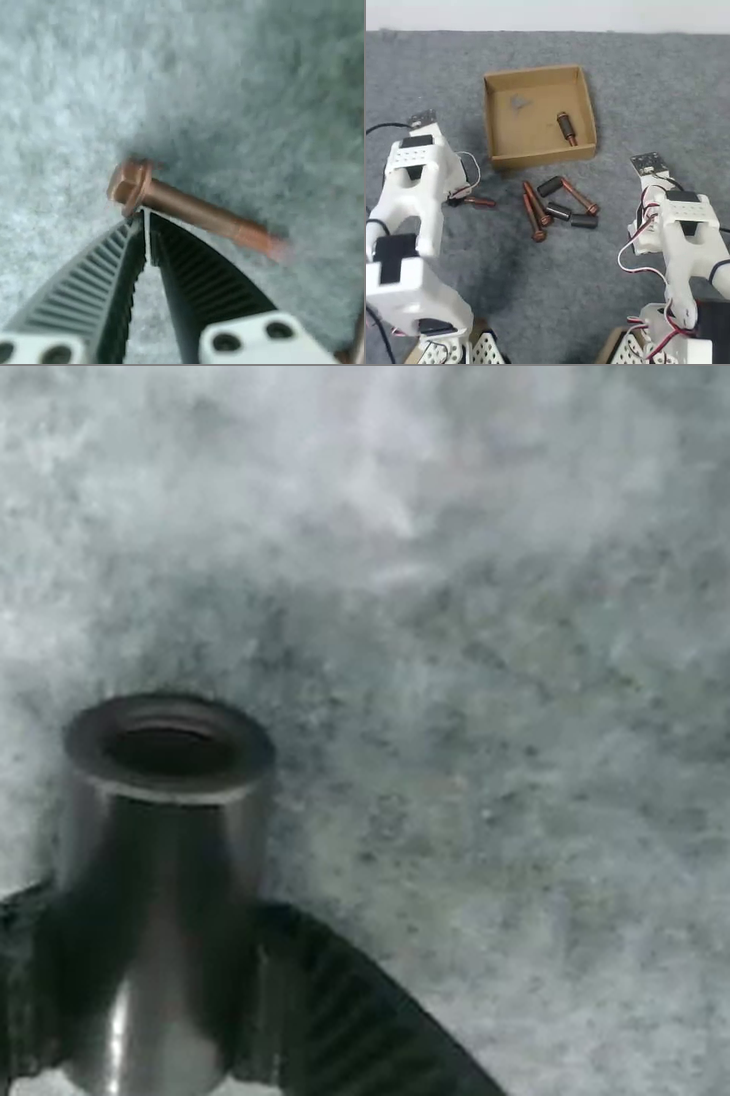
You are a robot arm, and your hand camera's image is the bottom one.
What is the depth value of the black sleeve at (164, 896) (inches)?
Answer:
about 3.9 in
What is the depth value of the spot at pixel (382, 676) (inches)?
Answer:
about 4.3 in
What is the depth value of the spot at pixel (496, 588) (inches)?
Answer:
about 4.2 in
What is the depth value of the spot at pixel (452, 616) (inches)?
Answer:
about 4.2 in
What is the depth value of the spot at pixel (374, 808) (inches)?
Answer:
about 4.5 in
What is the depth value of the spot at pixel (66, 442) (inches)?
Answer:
about 3.9 in
